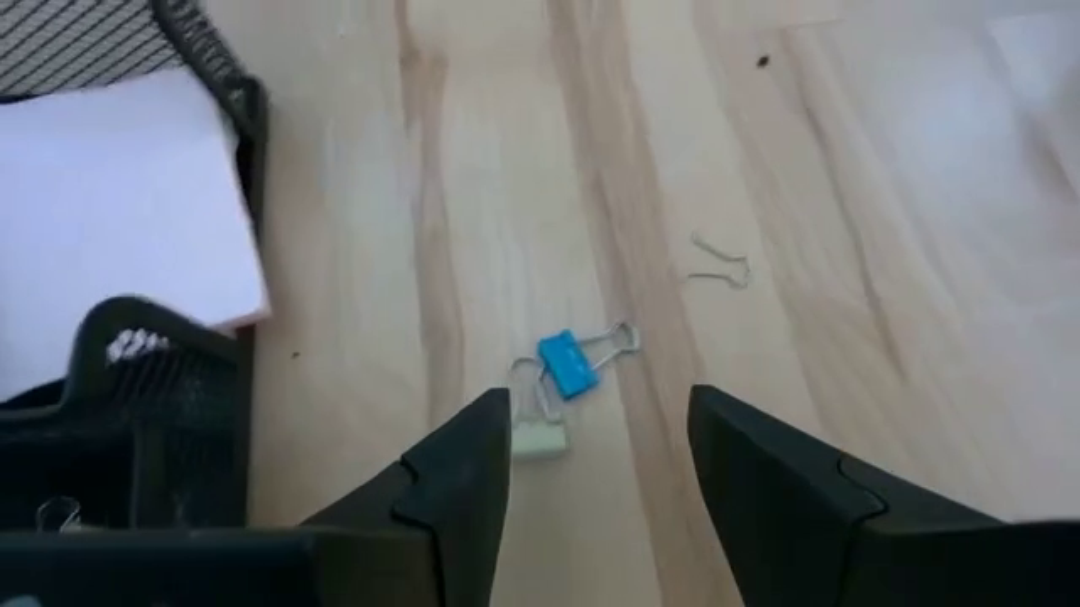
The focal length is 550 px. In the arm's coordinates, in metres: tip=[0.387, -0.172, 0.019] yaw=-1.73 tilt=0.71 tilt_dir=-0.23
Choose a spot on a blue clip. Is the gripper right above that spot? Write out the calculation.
Blue clip: at (569, 363)
Going straight down, the gripper lands at: (580, 424)
Error right in the image ≈ -0.002 m
Error up in the image ≈ 0.015 m
Image right, in the arm's axes = (cos(yaw), sin(yaw)) = (cos(-1.73), sin(-1.73)) = (-0.159, -0.987)
Image up, in the arm's axes = (-sin(yaw), cos(yaw)) = (0.987, -0.159)
Move = error right × image right + error up × image up = -0.002 × (-0.159, -0.987) + 0.015 × (0.987, -0.159) = (0.015, 0.000) m
New position = tip + move = (0.387, -0.172) + (0.015, 0.000) = (0.402, -0.172) m
Length of the move = √(0.015² + 0.000²) = 0.015 m
Lined up (within 0.02 m)? 0.015 < 0.02, so yes
